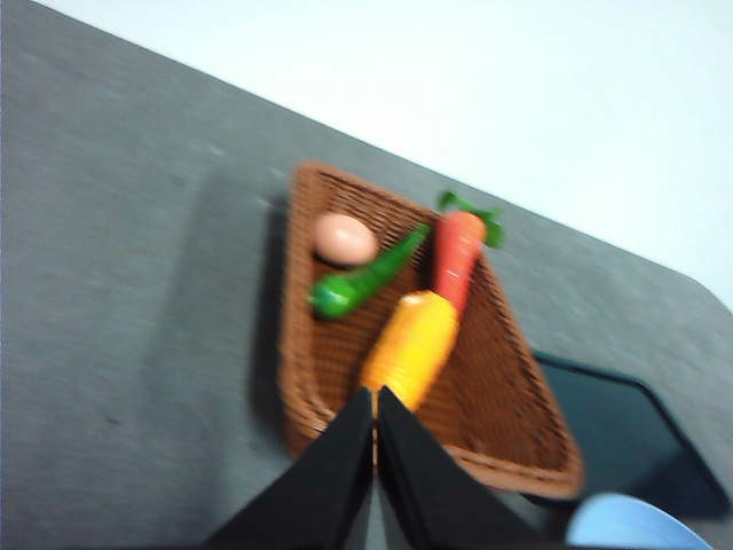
Verify: point 203,250 has smaller depth from the camera than the corn at 412,350. Answer yes or no.

No.

Verify: the green pepper at 361,281 has smaller depth from the camera than point 205,495. Answer yes or no.

No.

Verify: the brown wicker basket at 515,406 has smaller depth from the camera than point 112,410. Answer yes or no.

No.

Verify: point 167,463 has smaller depth from the camera than point 434,299. Answer yes or no.

Yes.

Verify: point 385,481 has smaller depth from the camera than point 317,288. Answer yes or no.

Yes.

Estimate the real-world distance between the corn at 412,350 and the brown wicker basket at 515,406. Roughly is fine.

~9 centimetres.

